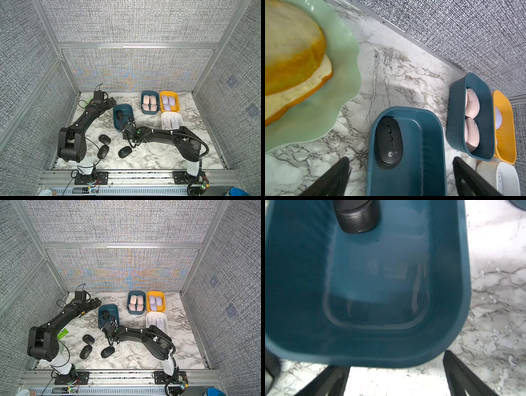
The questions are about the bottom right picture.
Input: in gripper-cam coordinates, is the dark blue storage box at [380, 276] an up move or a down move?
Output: up
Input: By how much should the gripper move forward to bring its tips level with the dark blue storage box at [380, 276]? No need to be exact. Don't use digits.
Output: seventy-seven millimetres
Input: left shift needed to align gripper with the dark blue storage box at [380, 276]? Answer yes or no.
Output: yes
